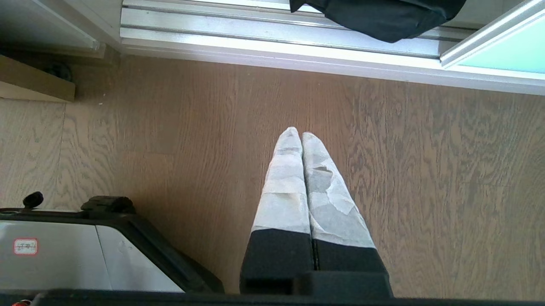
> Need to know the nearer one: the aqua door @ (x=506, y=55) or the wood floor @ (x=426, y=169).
the aqua door
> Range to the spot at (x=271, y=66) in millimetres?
about 605 mm
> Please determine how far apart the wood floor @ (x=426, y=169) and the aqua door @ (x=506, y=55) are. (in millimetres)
about 259 mm
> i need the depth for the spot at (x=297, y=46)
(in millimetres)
about 544 mm
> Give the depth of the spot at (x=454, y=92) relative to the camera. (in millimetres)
about 611 mm
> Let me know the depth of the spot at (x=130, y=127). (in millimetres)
about 609 mm
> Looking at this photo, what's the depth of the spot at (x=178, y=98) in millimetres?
about 611 mm
